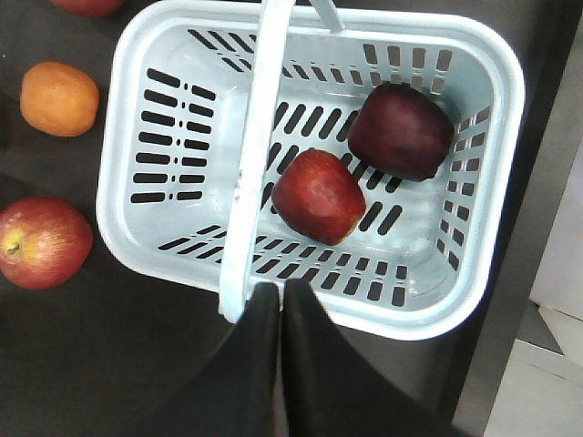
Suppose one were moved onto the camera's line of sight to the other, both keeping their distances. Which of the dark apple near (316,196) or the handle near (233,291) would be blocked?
The dark apple
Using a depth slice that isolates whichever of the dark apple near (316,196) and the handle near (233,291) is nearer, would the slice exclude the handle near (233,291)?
No
